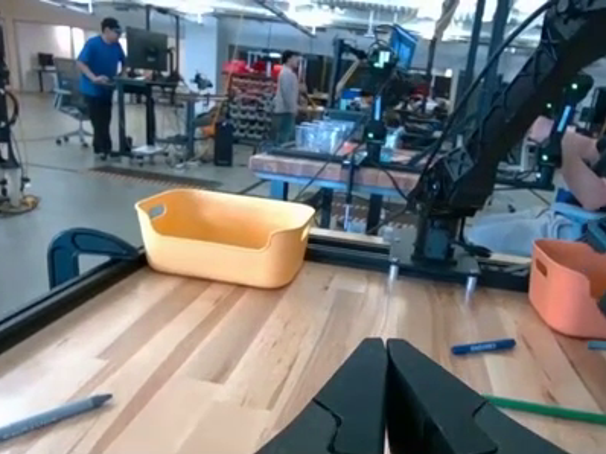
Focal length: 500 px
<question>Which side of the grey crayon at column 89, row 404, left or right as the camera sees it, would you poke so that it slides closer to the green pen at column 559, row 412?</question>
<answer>left</answer>
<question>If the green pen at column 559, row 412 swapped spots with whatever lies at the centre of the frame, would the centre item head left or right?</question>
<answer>right</answer>
